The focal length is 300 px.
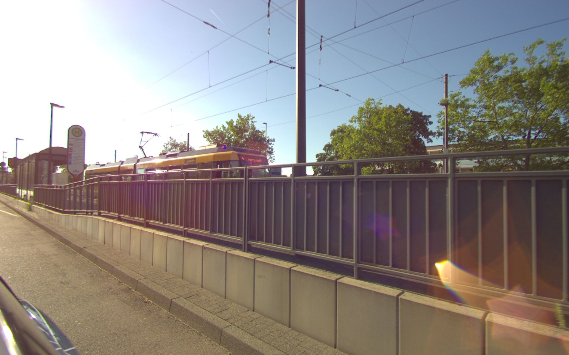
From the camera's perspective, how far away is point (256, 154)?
14.2 meters

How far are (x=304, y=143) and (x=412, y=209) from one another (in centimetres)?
130

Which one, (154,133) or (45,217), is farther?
(154,133)

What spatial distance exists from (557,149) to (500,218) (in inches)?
1056

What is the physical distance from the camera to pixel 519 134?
26140mm

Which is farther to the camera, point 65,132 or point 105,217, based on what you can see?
point 65,132

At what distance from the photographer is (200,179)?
415 centimetres

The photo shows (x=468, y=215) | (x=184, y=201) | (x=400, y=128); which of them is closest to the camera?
(x=468, y=215)

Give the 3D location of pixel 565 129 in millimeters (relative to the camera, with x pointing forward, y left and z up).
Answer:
(24422, -23574, 3793)

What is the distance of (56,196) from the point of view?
35.7ft

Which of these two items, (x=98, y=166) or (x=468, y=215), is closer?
(x=468, y=215)

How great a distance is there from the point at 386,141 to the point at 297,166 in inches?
1160

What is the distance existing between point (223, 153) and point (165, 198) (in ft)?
32.0

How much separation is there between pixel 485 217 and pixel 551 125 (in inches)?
999

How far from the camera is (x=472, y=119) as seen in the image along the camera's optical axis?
2348cm

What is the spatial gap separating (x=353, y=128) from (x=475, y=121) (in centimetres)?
1088

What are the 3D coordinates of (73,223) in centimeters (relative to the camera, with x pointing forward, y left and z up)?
(844, 591, -132)

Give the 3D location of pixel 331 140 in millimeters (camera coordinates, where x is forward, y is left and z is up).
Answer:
(33887, -5914, 4053)

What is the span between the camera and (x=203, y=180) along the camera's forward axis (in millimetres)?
3991

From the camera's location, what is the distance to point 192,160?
1643cm

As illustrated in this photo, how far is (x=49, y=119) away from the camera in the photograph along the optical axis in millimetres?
13522

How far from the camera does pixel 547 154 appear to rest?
80.4ft

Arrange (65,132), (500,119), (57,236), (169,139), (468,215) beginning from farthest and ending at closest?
(169,139) → (500,119) → (65,132) → (57,236) → (468,215)
